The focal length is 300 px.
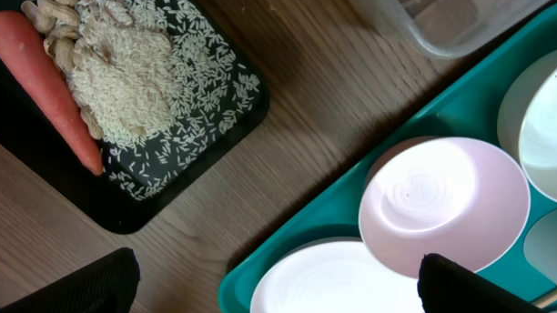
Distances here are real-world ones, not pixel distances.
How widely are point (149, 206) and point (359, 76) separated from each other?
220mm

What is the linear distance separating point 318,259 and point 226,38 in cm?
21.5

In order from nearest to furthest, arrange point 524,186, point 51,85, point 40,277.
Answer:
point 524,186, point 51,85, point 40,277

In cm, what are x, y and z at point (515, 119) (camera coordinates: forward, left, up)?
(20.0, -16.2, 2.5)

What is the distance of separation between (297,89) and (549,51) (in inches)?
7.31

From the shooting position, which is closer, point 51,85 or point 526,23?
point 526,23

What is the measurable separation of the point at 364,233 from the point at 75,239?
0.966ft

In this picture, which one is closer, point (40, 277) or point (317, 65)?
point (317, 65)

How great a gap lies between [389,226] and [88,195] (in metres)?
0.267

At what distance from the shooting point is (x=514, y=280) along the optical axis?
0.285 m

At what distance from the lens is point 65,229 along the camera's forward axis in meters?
0.305

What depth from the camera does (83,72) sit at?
0.238 meters

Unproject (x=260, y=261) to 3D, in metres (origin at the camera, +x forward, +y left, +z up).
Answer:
(0.295, 0.018, -0.105)

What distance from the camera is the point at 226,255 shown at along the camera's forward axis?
11.93 inches

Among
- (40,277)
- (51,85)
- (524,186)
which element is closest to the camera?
(524,186)

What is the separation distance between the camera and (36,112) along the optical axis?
258mm

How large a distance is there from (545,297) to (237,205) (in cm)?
31.5

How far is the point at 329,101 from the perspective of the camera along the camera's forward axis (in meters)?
0.243

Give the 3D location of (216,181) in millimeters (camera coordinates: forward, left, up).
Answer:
(275, 58, -23)

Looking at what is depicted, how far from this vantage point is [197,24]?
0.740 feet

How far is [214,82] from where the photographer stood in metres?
0.240

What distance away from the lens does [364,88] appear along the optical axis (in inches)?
9.36

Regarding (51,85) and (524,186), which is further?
(51,85)
